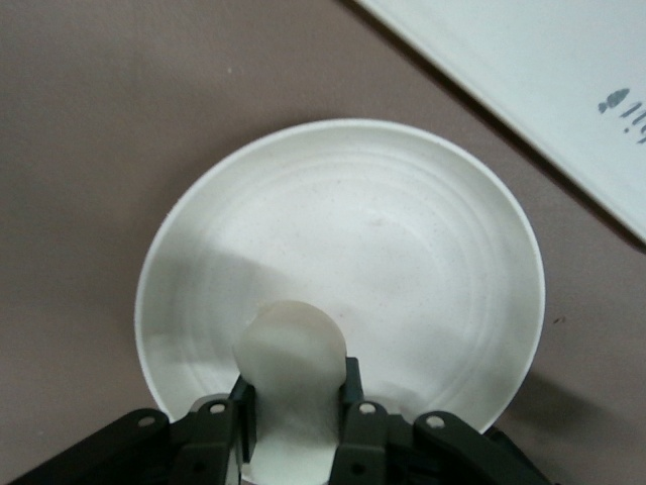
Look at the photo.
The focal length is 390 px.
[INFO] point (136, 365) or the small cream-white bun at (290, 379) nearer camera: the small cream-white bun at (290, 379)
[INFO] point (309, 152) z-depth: 0.168 m
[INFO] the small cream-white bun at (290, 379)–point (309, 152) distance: 0.093 m
